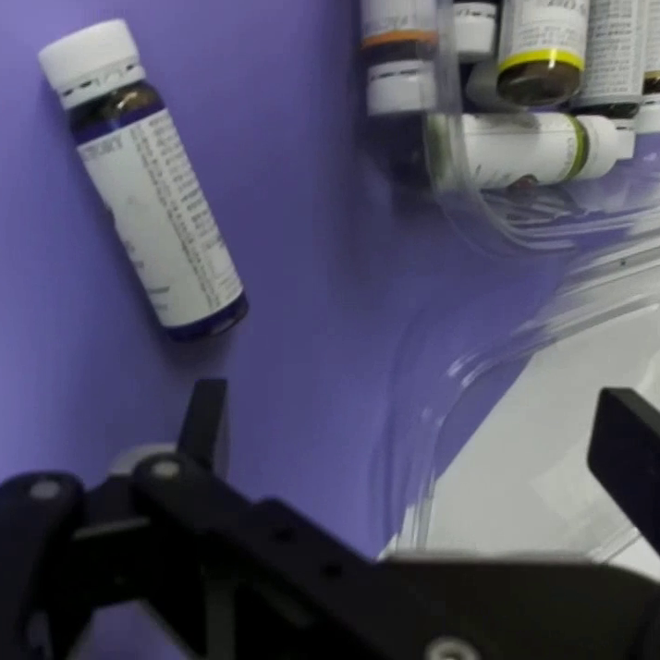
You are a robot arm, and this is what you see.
Please estimate the real-world length of the loose bottle, taking its longest visible dimension. No need to be exact.
8cm
Give your best guess for how wide the loose bottle is. No need to be exact.
2cm
what is distance of the loose bottle to the camera
No need to be exact.
16cm
